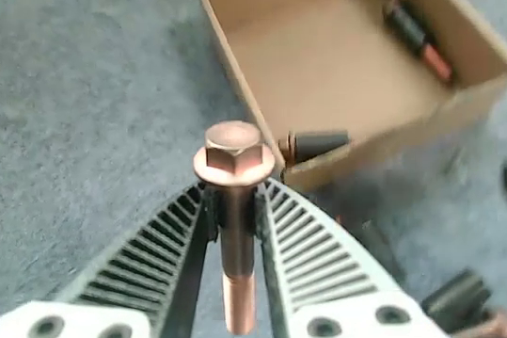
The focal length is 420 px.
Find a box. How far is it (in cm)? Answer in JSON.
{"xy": [313, 62], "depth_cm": 32.3}
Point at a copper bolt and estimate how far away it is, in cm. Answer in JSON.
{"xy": [498, 330], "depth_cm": 21.4}
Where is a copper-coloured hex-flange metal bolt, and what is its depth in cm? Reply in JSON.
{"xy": [234, 162], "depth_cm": 10.7}
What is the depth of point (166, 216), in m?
0.110
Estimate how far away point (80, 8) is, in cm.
39.4
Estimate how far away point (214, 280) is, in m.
0.255
